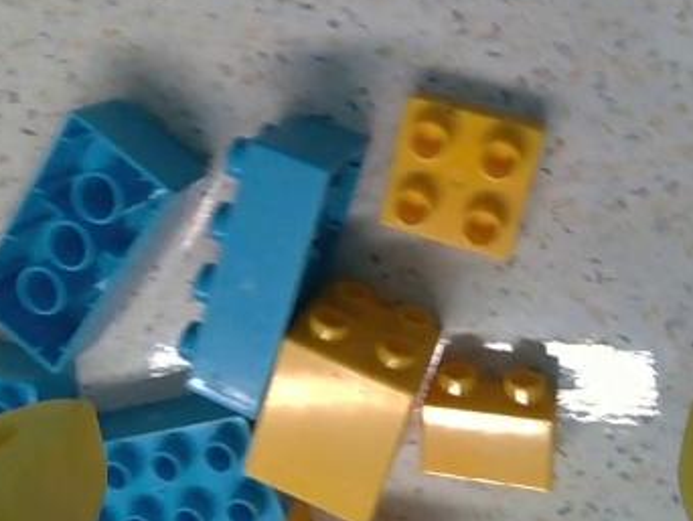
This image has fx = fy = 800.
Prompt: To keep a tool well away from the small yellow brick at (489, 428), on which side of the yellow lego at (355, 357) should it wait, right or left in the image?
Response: left

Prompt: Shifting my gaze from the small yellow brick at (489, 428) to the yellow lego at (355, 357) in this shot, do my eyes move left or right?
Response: left

